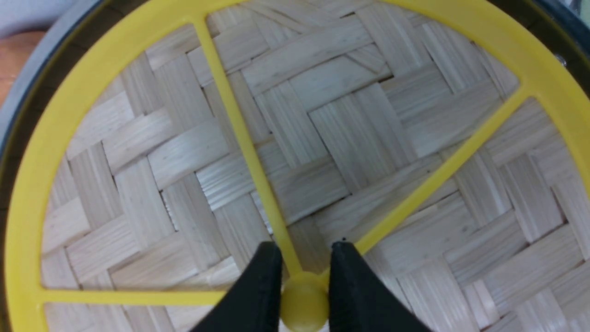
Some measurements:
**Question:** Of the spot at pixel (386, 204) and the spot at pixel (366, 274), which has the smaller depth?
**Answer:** spot at pixel (366, 274)

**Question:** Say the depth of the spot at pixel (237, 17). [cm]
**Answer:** 14.1

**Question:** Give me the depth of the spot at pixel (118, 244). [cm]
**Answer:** 13.6

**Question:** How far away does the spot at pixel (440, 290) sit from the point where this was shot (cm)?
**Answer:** 12.6

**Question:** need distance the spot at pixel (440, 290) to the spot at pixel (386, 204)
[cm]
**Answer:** 3.0

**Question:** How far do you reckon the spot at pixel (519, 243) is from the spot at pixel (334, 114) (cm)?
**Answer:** 6.9

